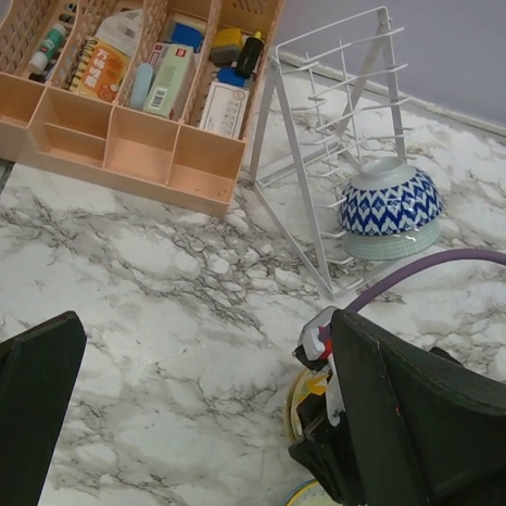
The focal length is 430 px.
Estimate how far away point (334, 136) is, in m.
0.624
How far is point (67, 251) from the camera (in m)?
0.525
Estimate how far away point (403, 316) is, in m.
0.572
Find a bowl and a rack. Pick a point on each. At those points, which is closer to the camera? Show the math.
Bowl: pixel (393, 198), depth: about 44.4 cm
Rack: pixel (41, 125), depth: about 50.4 cm
Compare the depths: 44.4 < 50.4
Closer to the camera: bowl
